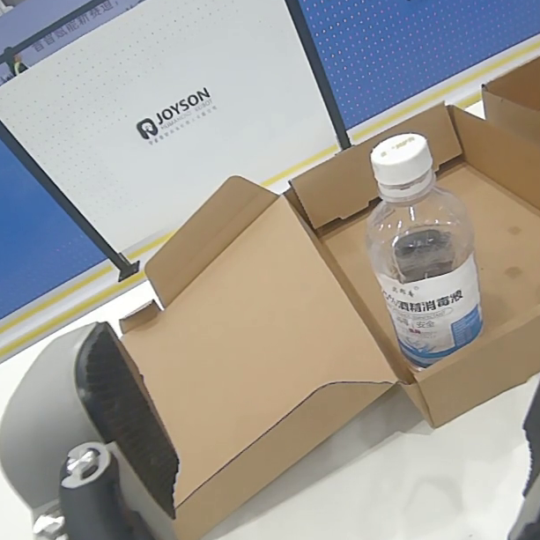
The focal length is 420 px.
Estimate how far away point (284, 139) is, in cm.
236.0
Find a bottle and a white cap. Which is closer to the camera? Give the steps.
Bottle: pixel (417, 234), depth ≈ 23.3 cm
White cap: pixel (402, 160), depth ≈ 21.0 cm
Compare the depths: 21.0 < 23.3
Closer: white cap
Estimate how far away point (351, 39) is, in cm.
214.0
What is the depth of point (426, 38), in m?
2.24
